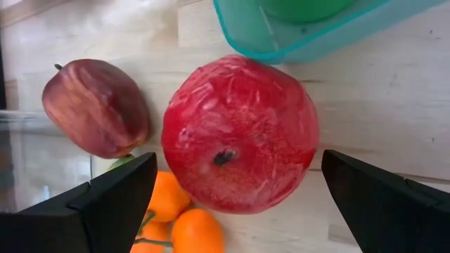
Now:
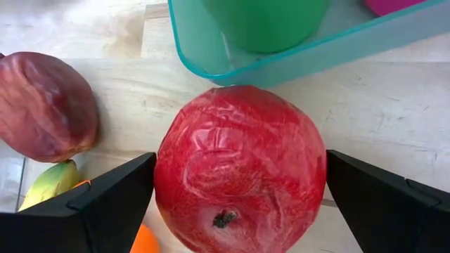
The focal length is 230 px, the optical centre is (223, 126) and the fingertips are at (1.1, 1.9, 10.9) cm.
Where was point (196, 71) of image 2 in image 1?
[245, 52]
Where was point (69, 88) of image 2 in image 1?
[119, 88]
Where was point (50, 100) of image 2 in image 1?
[105, 101]
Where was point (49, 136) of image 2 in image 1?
[110, 135]
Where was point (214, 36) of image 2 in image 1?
[255, 11]
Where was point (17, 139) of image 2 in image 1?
[85, 140]
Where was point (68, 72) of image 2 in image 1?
[115, 72]
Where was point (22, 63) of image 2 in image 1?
[77, 71]
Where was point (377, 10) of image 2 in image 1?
out of view
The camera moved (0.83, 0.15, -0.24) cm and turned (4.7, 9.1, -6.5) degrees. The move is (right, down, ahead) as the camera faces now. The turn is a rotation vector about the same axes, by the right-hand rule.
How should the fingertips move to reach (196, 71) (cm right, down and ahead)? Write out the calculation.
In image 1: (245, 52)
Lens distortion: small
With the camera's turn undone = (245, 52) rotated by (-4.7, -9.1, 6.5) degrees = (215, 73)
Parallax in x = 215 - 196 = 19 px
Pixels from centre = 215 - 223 = -8 px
Depth = (focal length · move right - pixels from centre · move ahead) / parallax = (230 · 0.83 - (-8) · (-0.24)) / 19 = (190.9 - 1.92) / 19 = 188.98 / 19 = 9.9 cm
Right of the camera = (x - centre x) · depth / focal length = (196 - 223) · 9.9 / 230 = -1.2 cm
Down from the camera = (y - centre y) · depth / focal length = (71 - 126) · 9.9 / 230 = -2.4 cm
Offset = (right, down, depth) - fingertips = (-1.2, -2.4, 9.9) - (1.1, 1.9, 10.9) = (-2.3, -4.3, -1.0) cm
Would closing now pinch that exact spot? no
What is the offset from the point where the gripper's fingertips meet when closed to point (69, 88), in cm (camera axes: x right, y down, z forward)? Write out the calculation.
In image 1: (119, 88)
Lens distortion: small
With the camera's turn undone = (119, 88) rotated by (-4.7, -9.1, 6.5) degrees = (77, 90)
Parallax in x = 77 - 69 = 8 px, too small to triangulate
Depth by eye ≈ 16.1 cm
Right of the camera = (x - centre x) · depth / focal length = (69 - 223) · 16.1 / 230 = -10.8 cm
Down from the camera = (y - centre y) · depth / focal length = (88 - 126) · 16.1 / 230 = -2.7 cm
Offset = (right, down, depth) - fingertips = (-10.8, -2.7, 16.1) - (1.1, 1.9, 10.9) = (-11.9, -4.6, 5.2) cm
Would closing now pinch that exact spot? no
